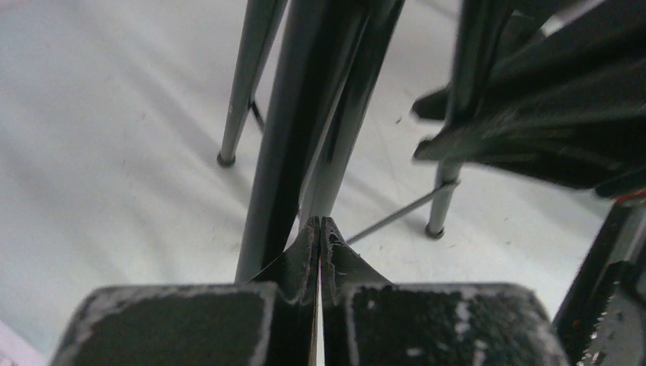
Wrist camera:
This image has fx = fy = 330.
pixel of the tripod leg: (305, 113)
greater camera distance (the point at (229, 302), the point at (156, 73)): The point at (156, 73).
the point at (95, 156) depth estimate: 33 centimeters.
